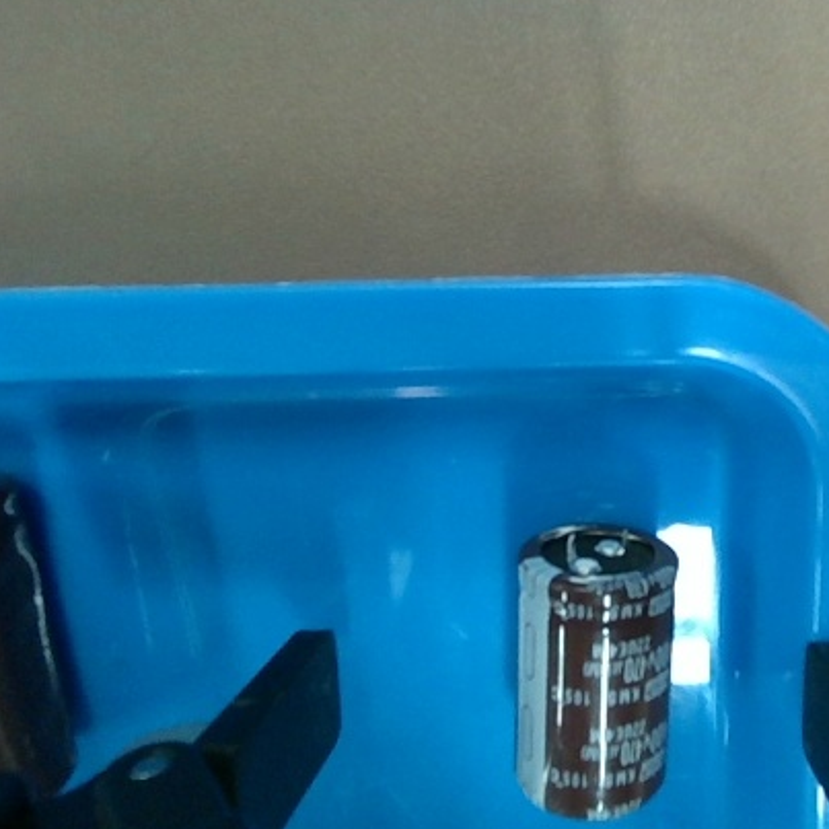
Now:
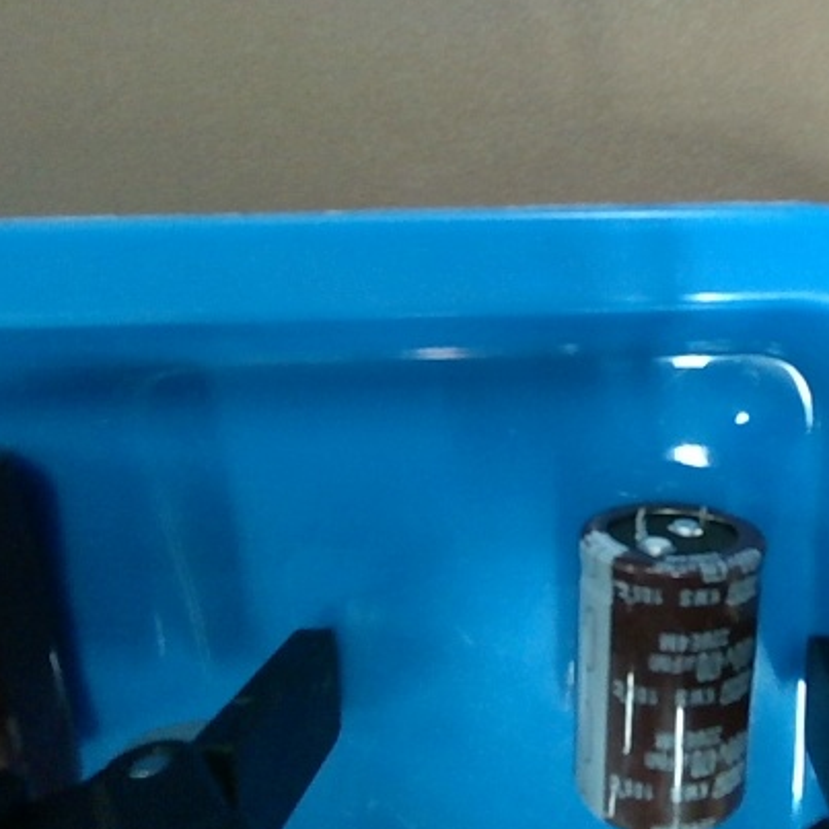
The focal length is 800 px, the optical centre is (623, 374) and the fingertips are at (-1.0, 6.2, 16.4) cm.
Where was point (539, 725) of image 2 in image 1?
[488, 721]
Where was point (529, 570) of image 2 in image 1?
[479, 582]
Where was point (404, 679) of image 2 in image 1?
[373, 678]
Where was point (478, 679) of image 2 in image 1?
[432, 681]
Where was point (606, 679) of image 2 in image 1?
[545, 686]
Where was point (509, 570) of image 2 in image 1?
[461, 582]
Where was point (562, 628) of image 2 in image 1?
[508, 632]
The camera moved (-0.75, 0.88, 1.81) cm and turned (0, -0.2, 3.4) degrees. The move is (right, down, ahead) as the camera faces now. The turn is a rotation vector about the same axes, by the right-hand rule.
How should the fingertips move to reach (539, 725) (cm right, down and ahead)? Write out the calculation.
In image 1: (488, 721)
Lens distortion: small
Without the rotation = (488, 721) rotated by (0, 0.2, -3.4) degrees = (512, 728)
Disparity in x = 512 - 539 = -27 px
Pixels from centre = 512 - 623 = -111 px
Depth = (focal length × move right - pixels from centre × move ahead) / disparity = (800 × (-0.75) - (-111) × 1.81) / (-27) = (-600 - (-200.91)) / (-27) = -399.09 / (-27) = 14.8 cm
Right of the camera = (x - centre x) × depth / focal length = (539 - 623) × 14.8 / 800 = -1.6 cm
Down from the camera = (y - centre y) × depth / focal length = (725 - 374) × 14.8 / 800 = 6.5 cm
Offset = (right, down, depth) - fingertips = (-1.6, 6.5, 14.8) - (-1.0, 6.2, 16.4) = (-0.6, 0.3, -1.6) cm
Would closing now pinch that exact spot? yes
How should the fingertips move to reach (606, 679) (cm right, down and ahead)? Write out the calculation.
In image 1: (545, 686)
Lens distortion: small
Without the rotation = (545, 686) rotated by (0, 0.2, -3.4) degrees = (566, 690)
Disparity in x = 566 - 606 = -40 px
Pixels from centre = 566 - 623 = -57 px
Depth = (focal length × move right - pixels from centre × move ahead) / disparity = (800 × (-0.75) - (-57) × 1.81) / (-40) = (-600 - (-103.17)) / (-40) = -496.83 / (-40) = 12.4 cm
Right of the camera = (x - centre x) × depth / focal length = (606 - 623) × 12.4 / 800 = -0.3 cm
Down from the camera = (y - centre y) × depth / focal length = (679 - 374) × 12.4 / 800 = 4.7 cm
Offset = (right, down, depth) - fingertips = (-0.3, 4.7, 12.4) - (-1.0, 6.2, 16.4) = (0.7, -1.5, -4.0) cm
Would closing now pinch that exact spot? no
